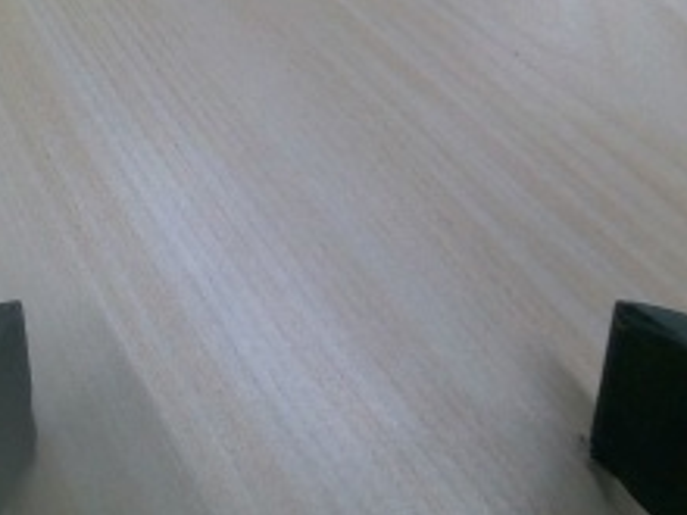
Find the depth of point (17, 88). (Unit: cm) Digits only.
13.0
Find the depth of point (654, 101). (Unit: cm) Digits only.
14.4
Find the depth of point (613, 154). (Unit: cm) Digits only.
13.5
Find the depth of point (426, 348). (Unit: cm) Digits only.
10.9
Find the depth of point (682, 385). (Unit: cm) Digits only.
7.7
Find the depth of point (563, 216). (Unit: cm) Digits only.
12.6
